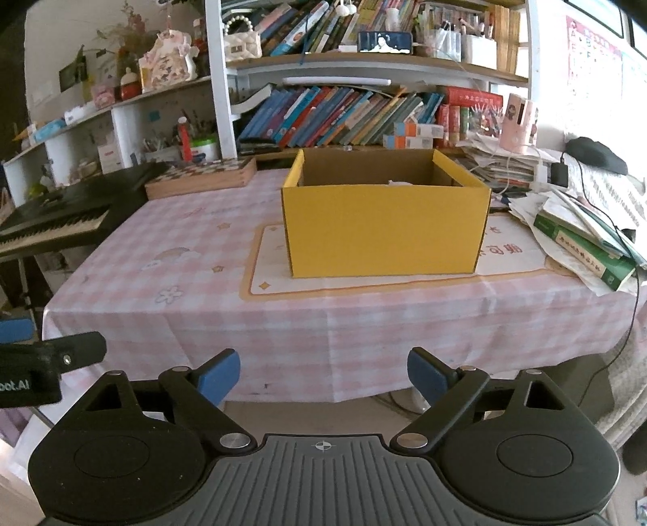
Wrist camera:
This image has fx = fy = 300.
[request] What's the camera's distance to the yellow box at (386, 227), in centimetres?
[reply] 32.8
[request] What's the camera depth reading for the cream mat at (324, 283), in centimetres?
[reply] 36.3
[request] Can you tell how far the spot at pixel (432, 289) is from the camera, in centimetres?
[reply] 34.6
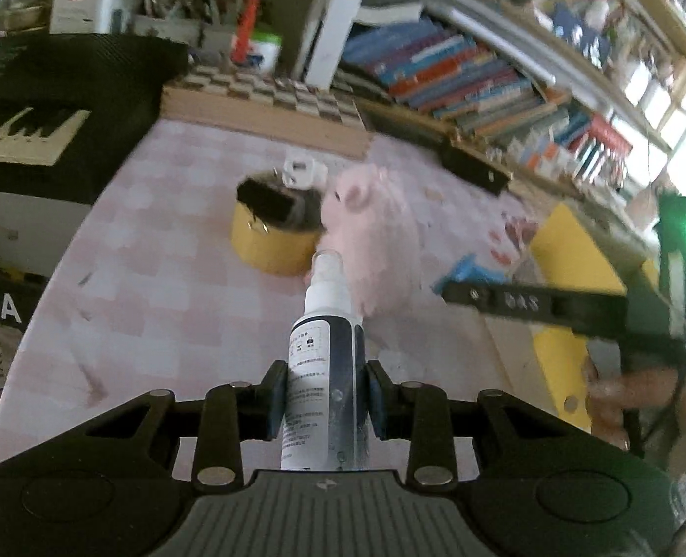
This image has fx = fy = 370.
[request] What's the camera's distance to the spot at pixel (479, 259), in centimetres?
[reply] 42.4
[request] What's the camera depth reading for the spot at pixel (30, 346), in centimetres?
[reply] 16.7
[request] Can you tell how far the spray bottle at (325, 363) is from the camera, in centimetres?
[reply] 13.0
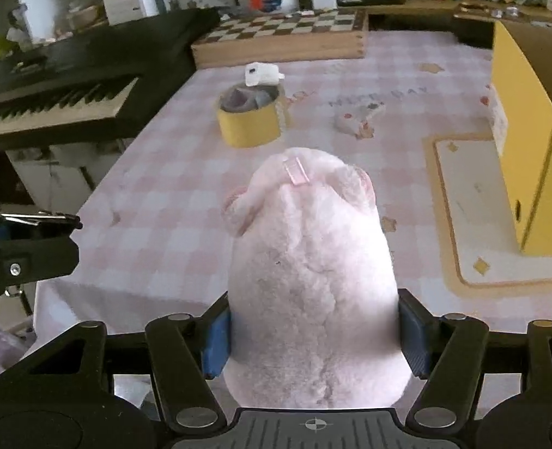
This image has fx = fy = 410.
[request] What's the camera's distance to the spot at pixel (7, 0), in centimetres?
[reply] 103.8
[request] What's the camera depth reading for the pink plush toy at (311, 270), in centimetres?
[reply] 10.8
[request] Can you tell how far the spot at pixel (130, 45) is from the camera, in centimetres?
[reply] 71.6
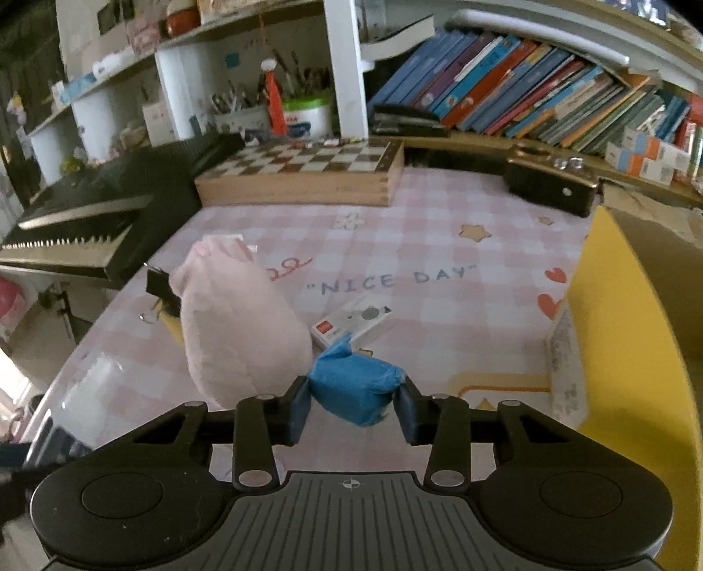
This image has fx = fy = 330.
[request] What's the camera's distance to the blue packet at (353, 387), in centimetres?
[reply] 12.2
[request] What's the camera depth reading for the spot at pixel (277, 244), in centimetres?
[reply] 34.8
[request] Can you tell how far the spot at pixel (149, 373) is from the camera, in centimetres?
[reply] 23.4
